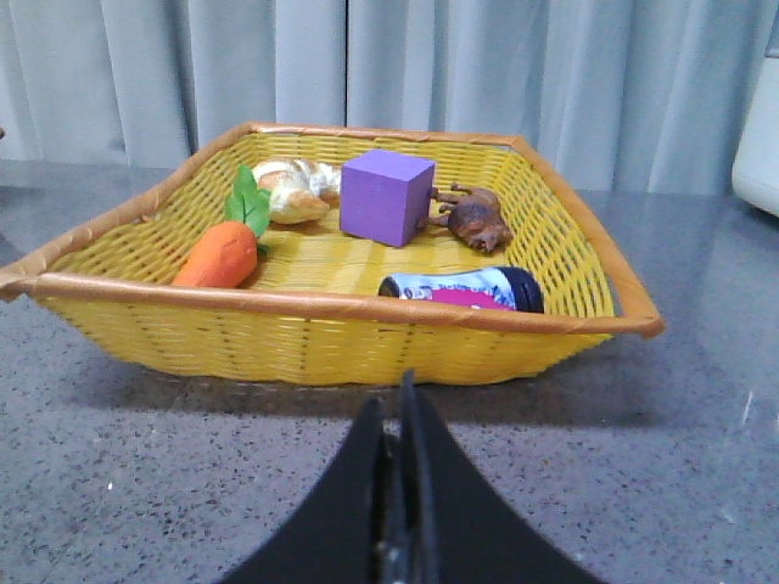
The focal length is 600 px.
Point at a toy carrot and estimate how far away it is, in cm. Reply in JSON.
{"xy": [223, 256], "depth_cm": 37.8}
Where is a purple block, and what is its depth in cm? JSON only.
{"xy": [385, 185], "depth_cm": 46.9}
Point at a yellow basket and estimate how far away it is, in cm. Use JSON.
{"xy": [309, 323], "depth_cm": 25.5}
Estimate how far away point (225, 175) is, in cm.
51.5
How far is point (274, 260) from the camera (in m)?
0.45
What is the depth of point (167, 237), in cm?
40.0
